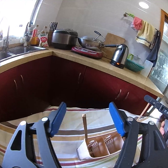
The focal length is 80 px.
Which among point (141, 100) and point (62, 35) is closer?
point (141, 100)

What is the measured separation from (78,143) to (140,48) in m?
1.222

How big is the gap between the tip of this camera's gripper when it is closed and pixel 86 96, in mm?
605

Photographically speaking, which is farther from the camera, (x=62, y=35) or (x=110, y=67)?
(x=62, y=35)

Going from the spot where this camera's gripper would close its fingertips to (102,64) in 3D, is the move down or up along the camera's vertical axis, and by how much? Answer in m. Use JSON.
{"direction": "up", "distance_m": 0.185}

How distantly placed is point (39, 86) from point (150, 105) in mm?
1085

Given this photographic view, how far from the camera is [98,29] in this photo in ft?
3.011

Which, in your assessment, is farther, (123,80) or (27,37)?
(27,37)

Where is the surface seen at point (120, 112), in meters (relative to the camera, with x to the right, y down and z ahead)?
(0.046, 0.037, 0.088)

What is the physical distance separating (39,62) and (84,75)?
0.391 meters

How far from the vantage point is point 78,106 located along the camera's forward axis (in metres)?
0.823

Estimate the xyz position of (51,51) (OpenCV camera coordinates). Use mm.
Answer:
(-294, -285, 627)

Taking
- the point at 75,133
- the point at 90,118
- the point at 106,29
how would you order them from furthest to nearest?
1. the point at 106,29
2. the point at 90,118
3. the point at 75,133

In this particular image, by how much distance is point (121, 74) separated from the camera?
53.5 centimetres

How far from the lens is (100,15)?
0.802 meters

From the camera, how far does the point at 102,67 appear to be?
0.563 m

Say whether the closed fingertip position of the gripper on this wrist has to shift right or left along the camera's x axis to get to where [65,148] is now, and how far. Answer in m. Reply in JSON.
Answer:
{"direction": "left", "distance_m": 0.079}

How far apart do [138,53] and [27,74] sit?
1.272 meters

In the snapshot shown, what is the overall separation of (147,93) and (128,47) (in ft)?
2.273

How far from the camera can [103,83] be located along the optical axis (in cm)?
61.7

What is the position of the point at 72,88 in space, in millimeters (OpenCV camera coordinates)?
(-106, 48, 751)

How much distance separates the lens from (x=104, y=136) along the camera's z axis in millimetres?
183

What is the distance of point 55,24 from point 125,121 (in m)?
1.151

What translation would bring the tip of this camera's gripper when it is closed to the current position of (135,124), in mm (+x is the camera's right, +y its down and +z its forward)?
(47, 9, -67)

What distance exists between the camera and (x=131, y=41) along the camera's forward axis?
82.2 centimetres

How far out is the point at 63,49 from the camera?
2.518ft

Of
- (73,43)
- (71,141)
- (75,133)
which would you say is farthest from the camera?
(73,43)
